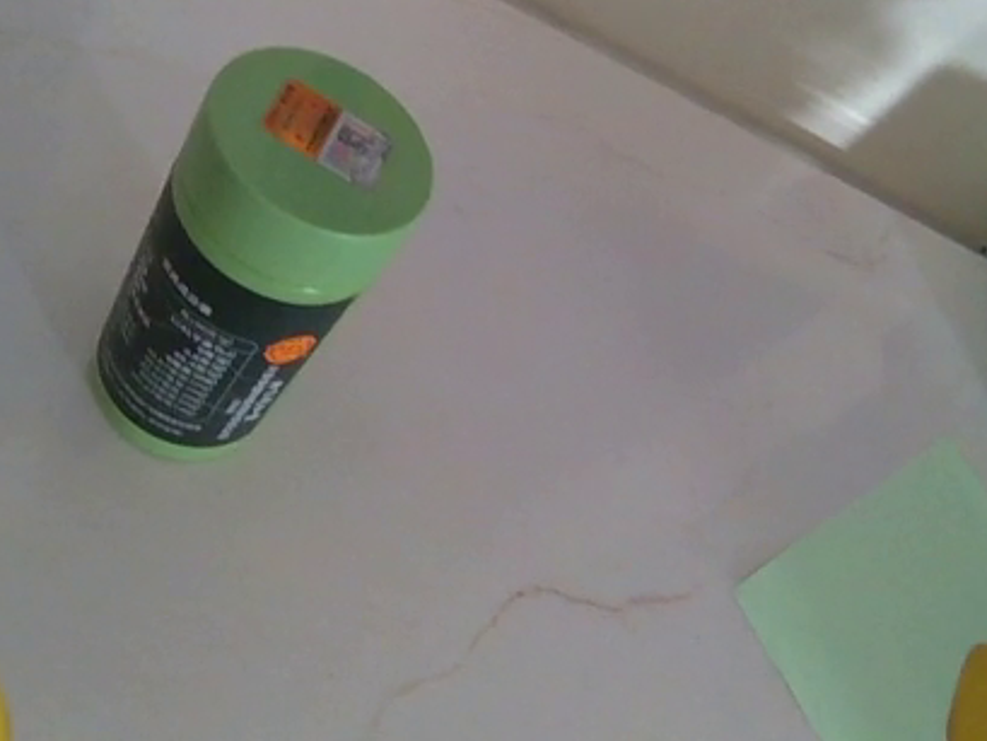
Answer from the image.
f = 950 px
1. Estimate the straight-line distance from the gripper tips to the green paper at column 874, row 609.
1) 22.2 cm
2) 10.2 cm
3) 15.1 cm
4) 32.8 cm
4)
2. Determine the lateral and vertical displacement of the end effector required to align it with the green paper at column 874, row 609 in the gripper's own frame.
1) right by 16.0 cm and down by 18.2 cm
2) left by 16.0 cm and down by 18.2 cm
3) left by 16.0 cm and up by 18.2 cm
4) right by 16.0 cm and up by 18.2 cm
1)
